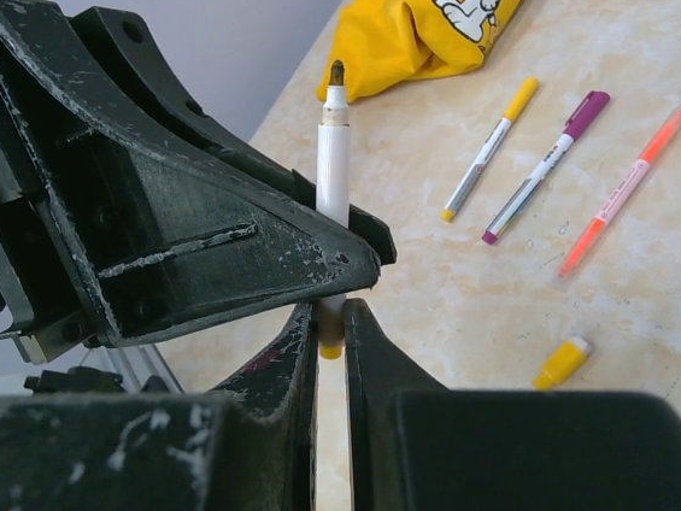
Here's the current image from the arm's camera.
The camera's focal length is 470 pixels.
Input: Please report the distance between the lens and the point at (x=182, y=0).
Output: 64.9 cm
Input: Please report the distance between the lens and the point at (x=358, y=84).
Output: 52.4 cm
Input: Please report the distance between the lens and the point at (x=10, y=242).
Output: 13.0 cm
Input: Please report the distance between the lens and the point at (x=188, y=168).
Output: 12.6 cm
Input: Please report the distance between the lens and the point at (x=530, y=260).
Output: 33.1 cm
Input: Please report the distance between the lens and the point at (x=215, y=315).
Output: 13.9 cm
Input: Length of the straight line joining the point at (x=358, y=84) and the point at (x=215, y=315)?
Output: 44.1 cm
